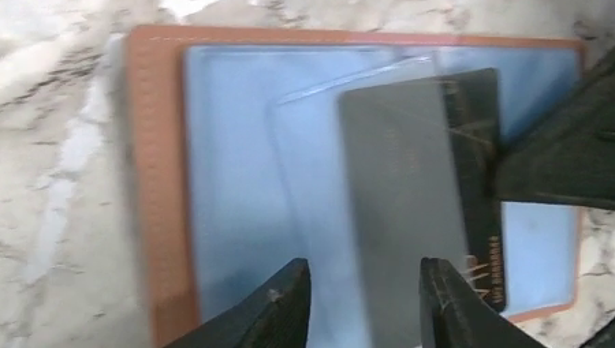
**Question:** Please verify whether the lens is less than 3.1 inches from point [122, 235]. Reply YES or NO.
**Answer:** NO

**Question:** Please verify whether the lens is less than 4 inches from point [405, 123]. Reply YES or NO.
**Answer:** NO

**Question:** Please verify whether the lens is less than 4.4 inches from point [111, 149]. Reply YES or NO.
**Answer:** NO

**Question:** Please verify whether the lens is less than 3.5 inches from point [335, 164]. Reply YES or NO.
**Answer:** NO

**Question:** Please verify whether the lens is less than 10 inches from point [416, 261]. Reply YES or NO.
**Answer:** YES

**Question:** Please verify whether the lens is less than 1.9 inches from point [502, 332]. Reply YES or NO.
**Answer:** NO

